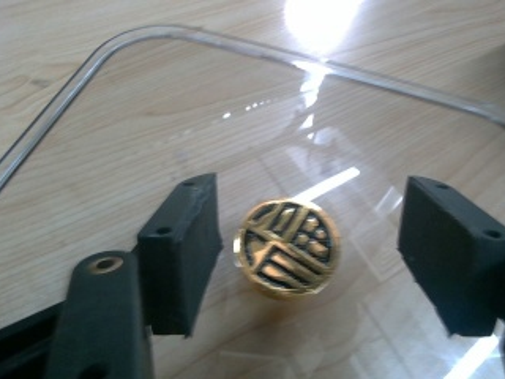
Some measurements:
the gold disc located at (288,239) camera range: 10.8 cm
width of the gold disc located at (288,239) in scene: 3.3 cm
